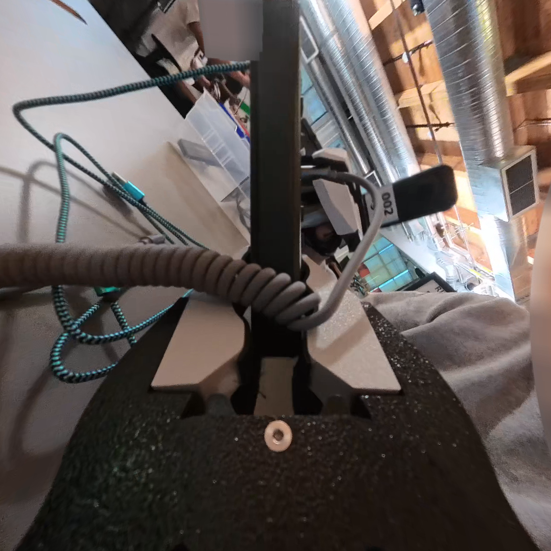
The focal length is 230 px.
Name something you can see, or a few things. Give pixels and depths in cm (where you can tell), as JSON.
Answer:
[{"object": "grey coiled cable", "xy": [149, 262]}, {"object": "clear plastic box", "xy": [217, 131]}, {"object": "black USB hub", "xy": [274, 149], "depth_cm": 9.4}]

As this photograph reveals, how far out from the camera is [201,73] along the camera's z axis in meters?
0.157

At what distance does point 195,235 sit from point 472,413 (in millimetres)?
388

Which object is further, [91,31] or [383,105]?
[383,105]

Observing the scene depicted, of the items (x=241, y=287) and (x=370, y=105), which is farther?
(x=370, y=105)

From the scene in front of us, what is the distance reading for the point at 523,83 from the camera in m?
2.250

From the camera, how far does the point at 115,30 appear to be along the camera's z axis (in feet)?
4.496

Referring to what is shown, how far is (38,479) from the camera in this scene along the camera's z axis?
80mm

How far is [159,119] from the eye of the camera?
429mm

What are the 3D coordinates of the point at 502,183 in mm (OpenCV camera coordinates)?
(2373, -962, 2418)

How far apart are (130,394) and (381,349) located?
74mm

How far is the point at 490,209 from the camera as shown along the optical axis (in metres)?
2.770

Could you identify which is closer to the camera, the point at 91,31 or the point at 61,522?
the point at 61,522

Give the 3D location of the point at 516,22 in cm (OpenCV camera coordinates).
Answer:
(233.4, -244.8, 224.0)

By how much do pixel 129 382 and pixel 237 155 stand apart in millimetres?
402

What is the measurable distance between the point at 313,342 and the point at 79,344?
4.54 inches

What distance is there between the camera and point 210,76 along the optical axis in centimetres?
159.4

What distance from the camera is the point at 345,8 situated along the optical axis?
341.3cm
